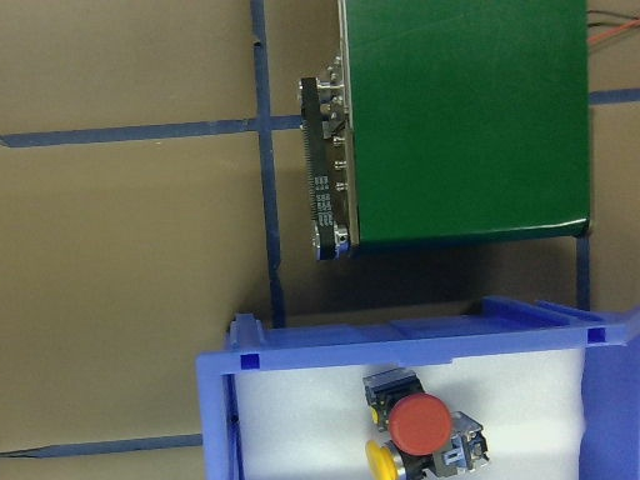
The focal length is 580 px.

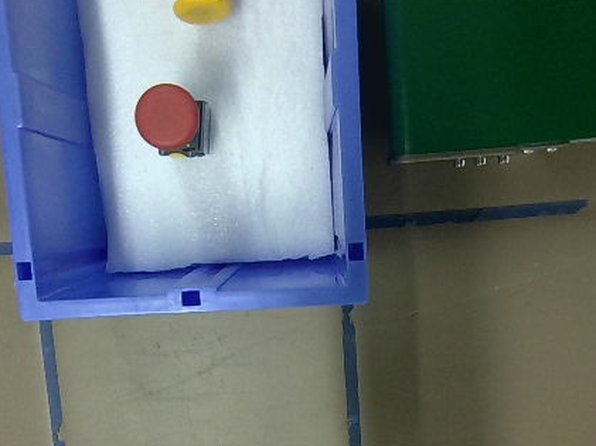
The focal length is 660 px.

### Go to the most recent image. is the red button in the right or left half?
left

